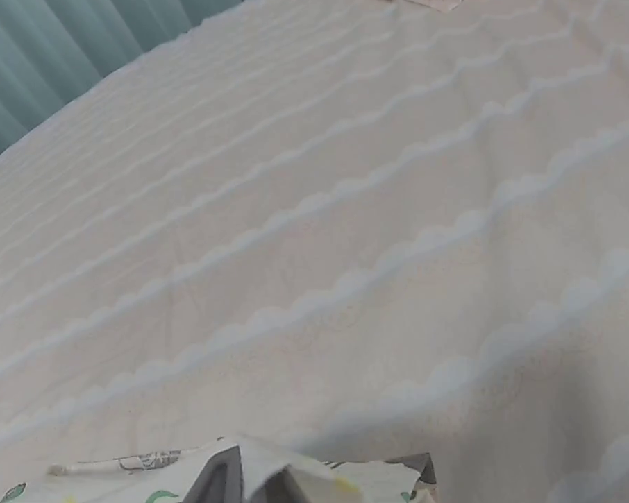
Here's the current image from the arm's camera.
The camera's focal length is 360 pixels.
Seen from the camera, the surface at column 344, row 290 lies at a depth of 21.7 cm.
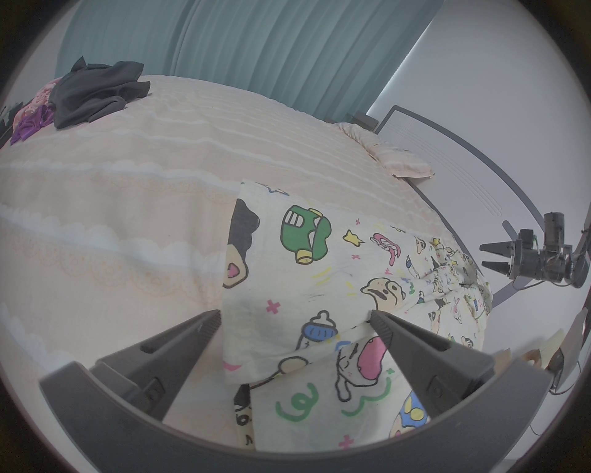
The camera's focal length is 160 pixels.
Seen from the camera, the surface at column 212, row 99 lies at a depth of 34.8 cm.
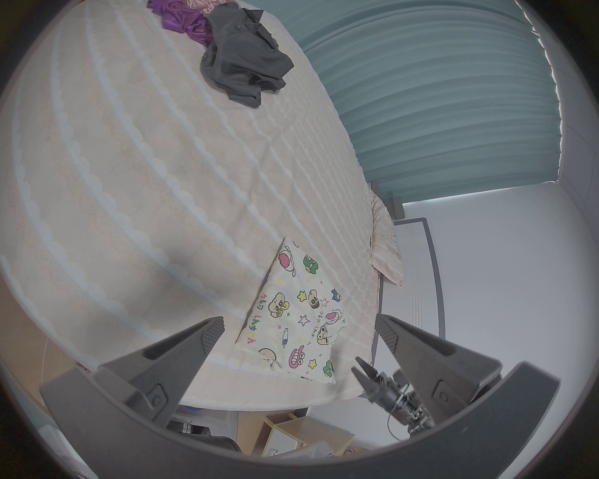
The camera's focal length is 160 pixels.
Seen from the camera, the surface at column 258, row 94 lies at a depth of 28.4 cm.
